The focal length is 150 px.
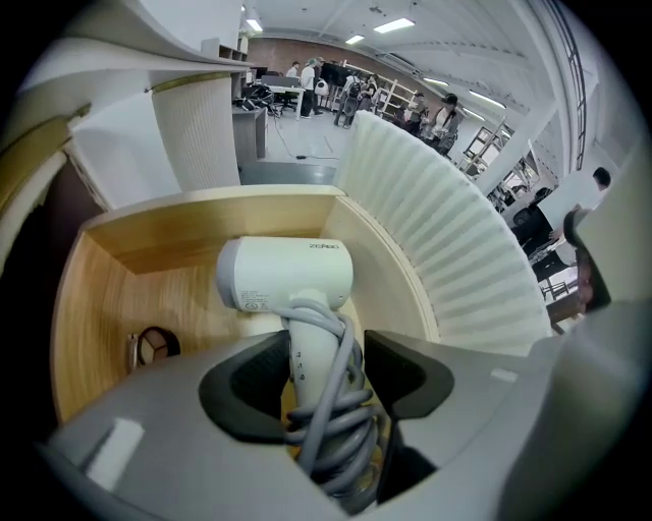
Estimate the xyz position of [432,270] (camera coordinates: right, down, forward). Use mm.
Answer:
(81, 10, 101)

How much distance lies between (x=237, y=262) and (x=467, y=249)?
0.15 metres

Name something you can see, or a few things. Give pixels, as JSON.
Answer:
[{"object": "white hair dryer", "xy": [289, 274]}, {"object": "open wooden drawer", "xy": [111, 304]}]

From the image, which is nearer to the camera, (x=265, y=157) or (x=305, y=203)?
(x=305, y=203)

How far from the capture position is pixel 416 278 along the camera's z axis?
110mm

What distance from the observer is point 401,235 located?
0.12 metres

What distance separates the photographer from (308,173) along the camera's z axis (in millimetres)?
1282

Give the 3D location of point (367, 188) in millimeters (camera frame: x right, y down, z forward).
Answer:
(37, -59, 123)

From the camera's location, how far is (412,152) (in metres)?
0.09

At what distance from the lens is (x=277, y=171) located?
120.2cm

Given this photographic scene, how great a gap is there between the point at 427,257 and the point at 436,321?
0.05 m

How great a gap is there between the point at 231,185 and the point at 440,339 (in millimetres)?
849

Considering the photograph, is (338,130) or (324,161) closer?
(324,161)

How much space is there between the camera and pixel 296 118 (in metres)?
3.08

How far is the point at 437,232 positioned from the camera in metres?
0.09

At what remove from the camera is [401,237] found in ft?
0.39

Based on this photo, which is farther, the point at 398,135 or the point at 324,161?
the point at 324,161

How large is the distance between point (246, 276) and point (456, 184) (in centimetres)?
15.1
